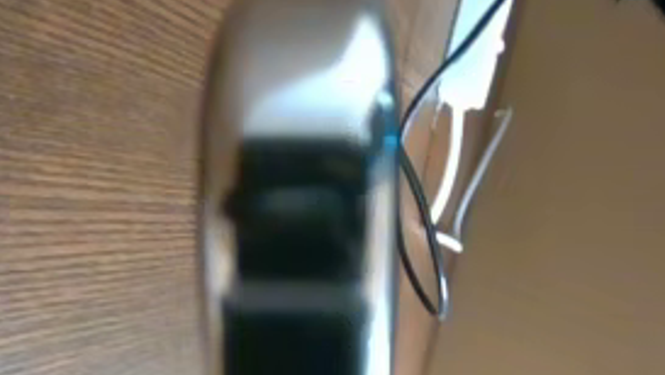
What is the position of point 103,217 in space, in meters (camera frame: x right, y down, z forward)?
(-0.051, 0.007, 0.175)

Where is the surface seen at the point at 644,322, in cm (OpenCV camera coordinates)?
(34.2, 14.9, 86.1)

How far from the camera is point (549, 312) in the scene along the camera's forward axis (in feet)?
2.96

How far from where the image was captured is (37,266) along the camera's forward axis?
15.6 cm

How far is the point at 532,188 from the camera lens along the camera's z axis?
0.92 m

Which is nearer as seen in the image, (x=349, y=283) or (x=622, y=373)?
(x=349, y=283)

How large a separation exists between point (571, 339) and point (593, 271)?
81 millimetres

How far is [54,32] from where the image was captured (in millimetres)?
146

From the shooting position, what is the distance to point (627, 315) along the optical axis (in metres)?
0.87

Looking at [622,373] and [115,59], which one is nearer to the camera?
[115,59]

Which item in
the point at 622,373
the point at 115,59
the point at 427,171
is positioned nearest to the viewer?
the point at 115,59

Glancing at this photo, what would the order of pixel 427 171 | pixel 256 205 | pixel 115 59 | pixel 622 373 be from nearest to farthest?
pixel 256 205, pixel 115 59, pixel 427 171, pixel 622 373

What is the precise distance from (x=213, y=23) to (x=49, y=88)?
0.06 m

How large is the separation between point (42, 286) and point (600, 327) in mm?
814

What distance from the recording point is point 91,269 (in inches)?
6.89

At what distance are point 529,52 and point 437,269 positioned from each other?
1.125 ft

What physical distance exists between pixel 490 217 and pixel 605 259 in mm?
138

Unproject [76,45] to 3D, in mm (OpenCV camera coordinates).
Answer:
(-49, -27, 154)

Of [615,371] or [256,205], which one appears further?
[615,371]

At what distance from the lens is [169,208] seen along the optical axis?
8.03 inches

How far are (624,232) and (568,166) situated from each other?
0.10 m

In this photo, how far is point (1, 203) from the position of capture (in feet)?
0.47

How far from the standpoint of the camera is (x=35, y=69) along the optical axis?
14.3cm
